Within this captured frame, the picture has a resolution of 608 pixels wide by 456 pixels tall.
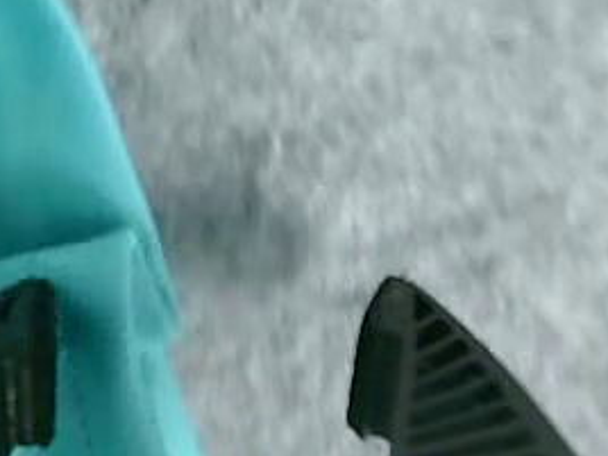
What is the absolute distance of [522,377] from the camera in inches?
6.03

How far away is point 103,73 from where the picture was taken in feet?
0.459

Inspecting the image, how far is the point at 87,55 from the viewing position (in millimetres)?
129

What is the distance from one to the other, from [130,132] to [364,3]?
1.45 inches

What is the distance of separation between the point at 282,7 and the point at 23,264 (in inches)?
1.95

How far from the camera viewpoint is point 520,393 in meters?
0.109

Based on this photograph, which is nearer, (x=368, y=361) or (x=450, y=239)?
(x=368, y=361)

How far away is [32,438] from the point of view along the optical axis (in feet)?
0.388

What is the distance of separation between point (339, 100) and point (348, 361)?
37mm

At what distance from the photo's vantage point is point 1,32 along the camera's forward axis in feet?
0.410

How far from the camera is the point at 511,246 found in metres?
0.149

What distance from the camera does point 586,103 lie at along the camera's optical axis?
0.477 feet

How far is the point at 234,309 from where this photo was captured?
5.89 inches

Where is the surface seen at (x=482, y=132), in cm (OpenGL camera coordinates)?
(2.4, 1.3, -14.6)

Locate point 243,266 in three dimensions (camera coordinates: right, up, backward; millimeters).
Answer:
(-9, -6, -148)

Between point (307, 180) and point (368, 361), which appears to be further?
point (307, 180)

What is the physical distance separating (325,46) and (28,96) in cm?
4.2

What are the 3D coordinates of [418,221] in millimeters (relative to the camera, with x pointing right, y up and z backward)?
(16, 1, -148)

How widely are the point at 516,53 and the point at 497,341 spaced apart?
40 millimetres
